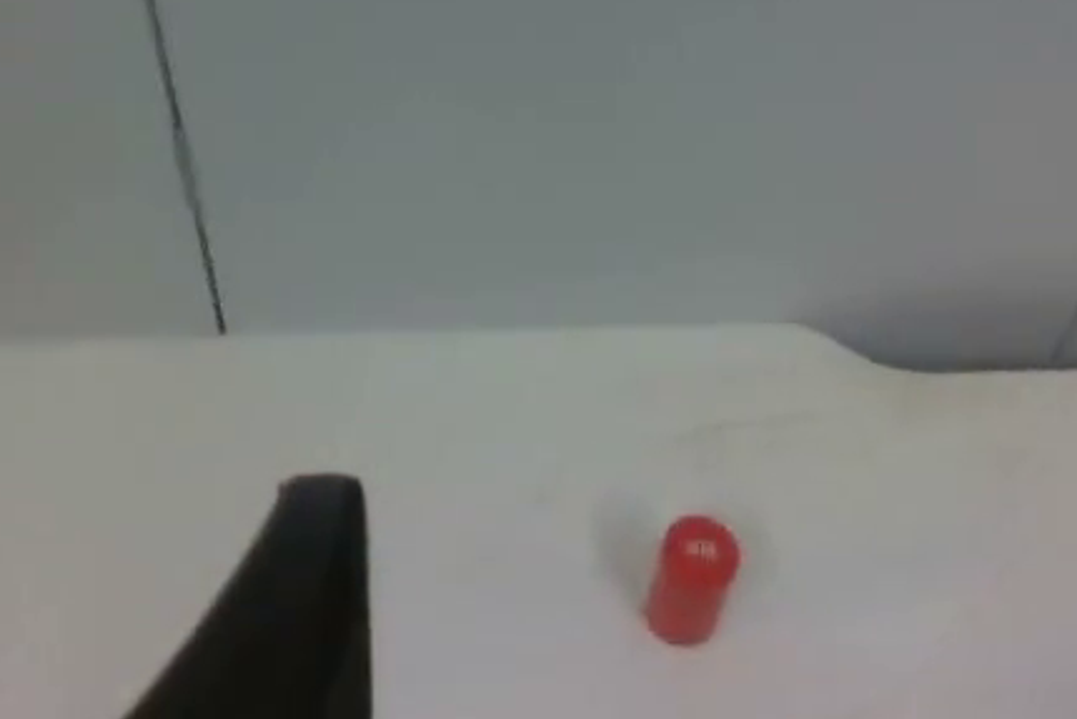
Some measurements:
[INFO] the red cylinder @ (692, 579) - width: 1 inch.
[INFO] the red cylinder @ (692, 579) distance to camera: 23 inches.
